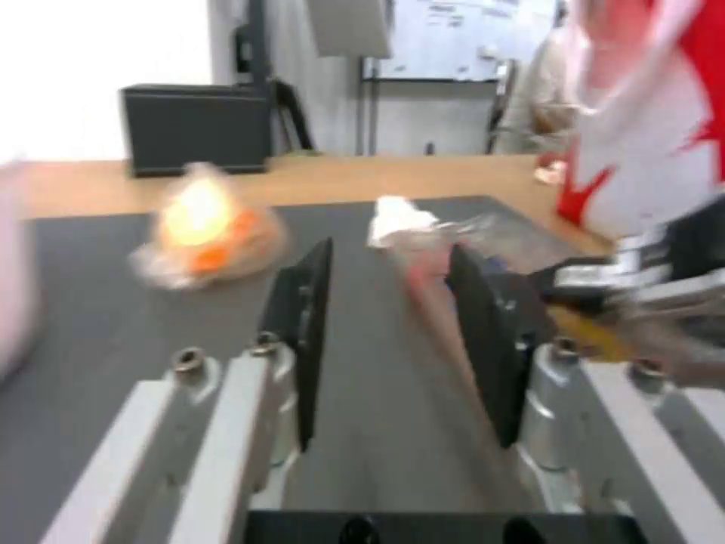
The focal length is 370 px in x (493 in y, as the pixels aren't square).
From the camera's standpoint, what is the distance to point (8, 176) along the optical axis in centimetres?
19.8

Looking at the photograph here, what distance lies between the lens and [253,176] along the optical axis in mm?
579

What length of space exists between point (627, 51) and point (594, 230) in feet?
0.540

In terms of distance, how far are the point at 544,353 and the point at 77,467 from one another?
0.196 m

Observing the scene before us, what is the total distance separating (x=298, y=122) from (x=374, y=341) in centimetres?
204.3

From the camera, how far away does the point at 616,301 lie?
0.165 meters

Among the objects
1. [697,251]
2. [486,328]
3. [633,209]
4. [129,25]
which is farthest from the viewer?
[129,25]

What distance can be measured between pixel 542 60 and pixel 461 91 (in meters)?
1.207

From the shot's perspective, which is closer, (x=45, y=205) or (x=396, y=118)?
(x=45, y=205)

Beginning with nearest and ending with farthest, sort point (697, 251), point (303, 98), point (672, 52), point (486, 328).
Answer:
point (486, 328) < point (697, 251) < point (672, 52) < point (303, 98)

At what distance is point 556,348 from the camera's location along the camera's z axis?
8.0 centimetres

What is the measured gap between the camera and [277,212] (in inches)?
17.38

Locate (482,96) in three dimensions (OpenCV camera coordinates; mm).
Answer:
(1028, -1144, 3124)

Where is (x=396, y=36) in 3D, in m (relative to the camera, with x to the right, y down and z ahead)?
(0.249, -1.281, 2.619)

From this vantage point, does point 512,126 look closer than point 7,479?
No

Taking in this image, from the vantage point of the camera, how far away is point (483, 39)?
281.3 cm

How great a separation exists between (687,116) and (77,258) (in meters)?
0.509

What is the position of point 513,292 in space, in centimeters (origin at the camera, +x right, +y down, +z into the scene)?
(4.1, 0.4, 9.8)

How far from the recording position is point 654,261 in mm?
152

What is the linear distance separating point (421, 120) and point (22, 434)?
3.119 metres

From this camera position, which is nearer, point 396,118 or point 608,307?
point 608,307

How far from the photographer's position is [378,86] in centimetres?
285.5

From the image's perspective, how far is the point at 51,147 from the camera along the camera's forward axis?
1.993 feet
